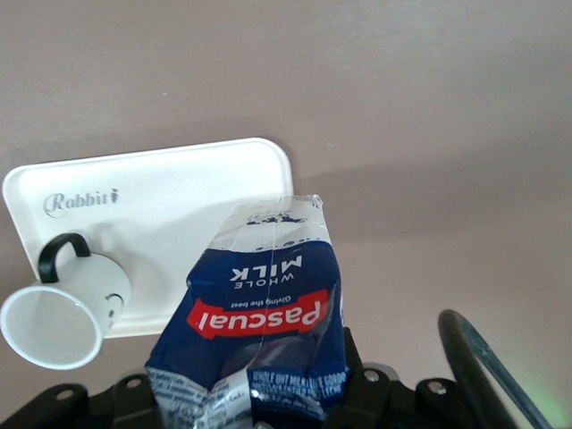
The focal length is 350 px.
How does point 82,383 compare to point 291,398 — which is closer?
point 291,398

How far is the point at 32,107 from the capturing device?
1.140 feet

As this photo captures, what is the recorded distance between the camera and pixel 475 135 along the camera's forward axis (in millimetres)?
356

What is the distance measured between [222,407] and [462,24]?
0.37 m

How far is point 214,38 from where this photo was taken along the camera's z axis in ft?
1.07

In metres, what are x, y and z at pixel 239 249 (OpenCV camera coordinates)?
(-0.027, 0.018, 0.188)

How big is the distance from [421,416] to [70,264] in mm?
380

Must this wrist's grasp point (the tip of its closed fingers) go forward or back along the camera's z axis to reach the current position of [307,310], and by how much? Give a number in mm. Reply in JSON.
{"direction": "back", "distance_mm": 36}

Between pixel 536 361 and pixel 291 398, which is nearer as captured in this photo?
pixel 291 398

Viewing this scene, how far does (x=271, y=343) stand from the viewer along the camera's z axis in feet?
0.37

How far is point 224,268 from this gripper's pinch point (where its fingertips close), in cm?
4.0

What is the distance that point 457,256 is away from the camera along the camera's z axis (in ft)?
1.32

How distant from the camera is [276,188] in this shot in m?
0.37

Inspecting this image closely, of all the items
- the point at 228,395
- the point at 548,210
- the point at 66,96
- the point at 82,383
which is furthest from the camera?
the point at 82,383

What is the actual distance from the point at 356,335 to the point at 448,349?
35.1cm

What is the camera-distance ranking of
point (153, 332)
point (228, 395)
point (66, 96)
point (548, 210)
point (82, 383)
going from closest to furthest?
point (228, 395)
point (66, 96)
point (548, 210)
point (153, 332)
point (82, 383)

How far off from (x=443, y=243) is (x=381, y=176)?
11.2cm

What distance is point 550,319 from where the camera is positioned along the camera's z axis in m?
0.43

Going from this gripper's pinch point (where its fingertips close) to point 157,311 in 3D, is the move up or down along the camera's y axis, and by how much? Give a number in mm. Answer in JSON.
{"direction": "down", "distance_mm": 59}

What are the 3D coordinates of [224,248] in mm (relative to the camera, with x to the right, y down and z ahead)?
(-35, 18, 191)

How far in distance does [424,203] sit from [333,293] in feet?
0.92

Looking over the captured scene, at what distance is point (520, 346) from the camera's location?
0.45m

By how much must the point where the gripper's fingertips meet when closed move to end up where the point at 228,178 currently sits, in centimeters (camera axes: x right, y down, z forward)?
(-5.3, -10.0, 20.4)

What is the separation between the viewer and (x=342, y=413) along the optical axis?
88mm

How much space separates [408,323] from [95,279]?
36.9 centimetres

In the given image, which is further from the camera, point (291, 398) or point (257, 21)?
point (257, 21)

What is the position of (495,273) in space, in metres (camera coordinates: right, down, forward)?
(0.249, 0.070, 0.411)
